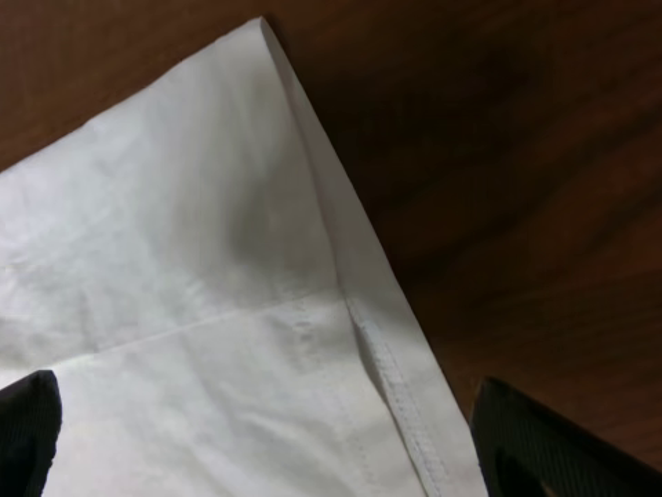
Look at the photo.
**What's the forward offset of the white cloth @ (157, 264) from the fingertips along the tool axis?**
3.6 in.

**Does the extended centerline of the gripper come within 0.9 in of the white cloth @ (157, 264)? (Y/N)**
N.

